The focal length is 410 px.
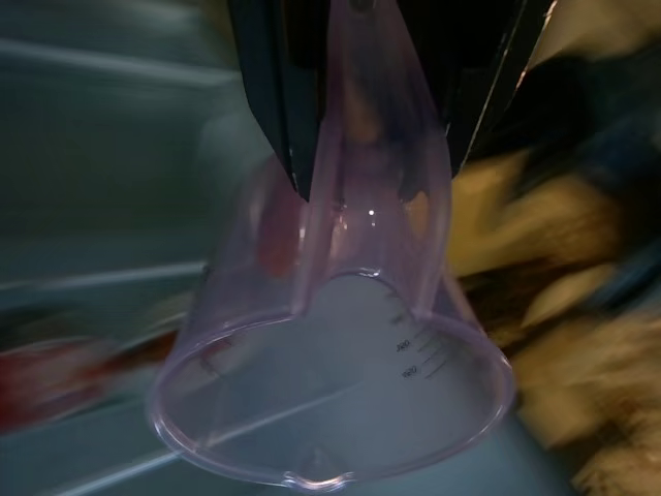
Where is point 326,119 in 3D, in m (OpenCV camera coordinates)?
(-0.001, -0.025, 0.075)

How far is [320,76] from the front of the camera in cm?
6.5

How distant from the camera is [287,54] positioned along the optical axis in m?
0.063

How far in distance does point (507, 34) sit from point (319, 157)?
0.036 metres

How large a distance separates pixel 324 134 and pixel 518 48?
3.5cm

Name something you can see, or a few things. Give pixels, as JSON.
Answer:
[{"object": "clear purple measuring jug", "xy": [331, 404]}]

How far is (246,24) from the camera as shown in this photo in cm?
6.0

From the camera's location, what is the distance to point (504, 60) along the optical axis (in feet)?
0.208

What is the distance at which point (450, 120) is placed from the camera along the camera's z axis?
0.073 meters

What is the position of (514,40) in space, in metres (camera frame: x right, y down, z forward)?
(0.028, -0.033, 0.061)

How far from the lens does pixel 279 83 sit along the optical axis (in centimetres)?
6.7

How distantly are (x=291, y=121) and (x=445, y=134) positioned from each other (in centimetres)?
2.9

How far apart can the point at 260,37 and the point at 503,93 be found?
41mm

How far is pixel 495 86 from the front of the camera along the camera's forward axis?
68 millimetres

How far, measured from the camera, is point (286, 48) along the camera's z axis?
0.062 m
